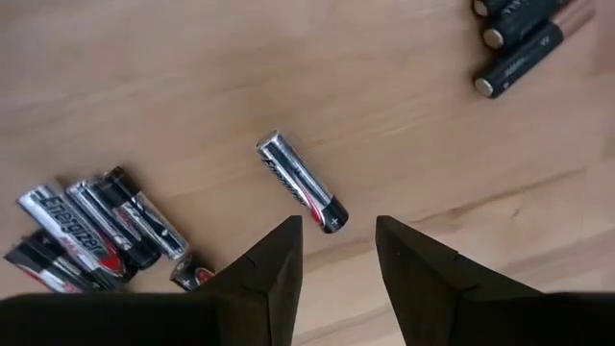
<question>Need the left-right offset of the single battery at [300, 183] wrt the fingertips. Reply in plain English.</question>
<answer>14 millimetres left, more or less.</answer>
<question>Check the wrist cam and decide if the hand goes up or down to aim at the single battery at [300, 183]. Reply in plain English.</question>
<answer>In the picture, up.</answer>
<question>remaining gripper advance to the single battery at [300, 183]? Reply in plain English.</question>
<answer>Approx. 19 millimetres.</answer>
